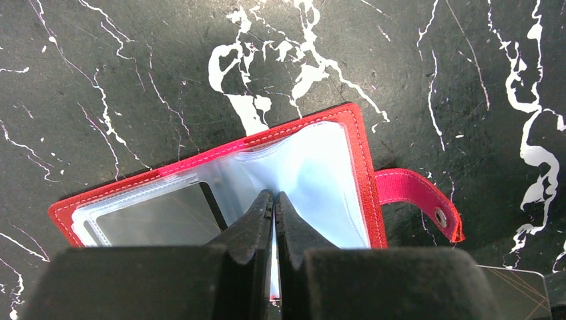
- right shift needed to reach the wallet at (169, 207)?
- No.
